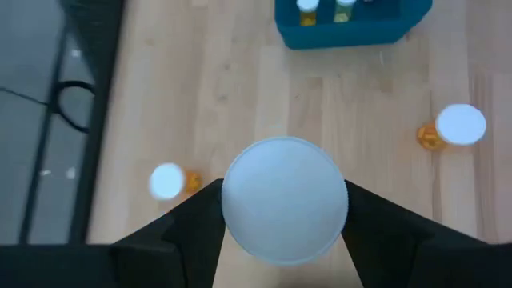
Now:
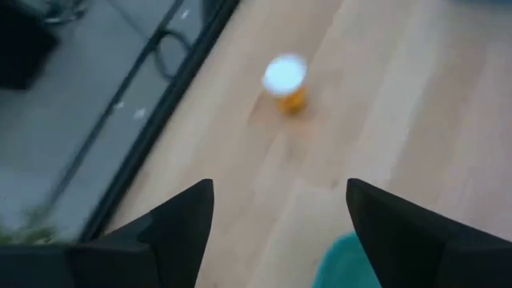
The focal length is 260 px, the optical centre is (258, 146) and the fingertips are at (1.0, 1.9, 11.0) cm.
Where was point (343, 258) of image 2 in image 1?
out of view
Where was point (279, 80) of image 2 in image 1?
[163, 189]
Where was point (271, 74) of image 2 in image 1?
[156, 181]
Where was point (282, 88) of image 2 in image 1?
[169, 196]
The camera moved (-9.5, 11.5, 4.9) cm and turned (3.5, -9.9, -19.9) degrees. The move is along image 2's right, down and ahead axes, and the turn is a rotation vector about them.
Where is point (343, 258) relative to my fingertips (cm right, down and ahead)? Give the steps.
In image 1: out of view, so can't triangulate
Depth ≈ 21.0 cm
Right of the camera = (x − centre x) × depth ÷ focal length = (343 − 258) × 21.0 ÷ 260 = 6.9 cm
Down from the camera = (y − centre y) × depth ÷ focal length = (258 − 146) × 21.0 ÷ 260 = 9.0 cm
Offset = (right, down, depth) − fingertips = (6.9, 9.0, 21.0) − (1.0, 1.9, 11.0) = (5.9, 7.1, 10.0) cm
Between the fingers? no
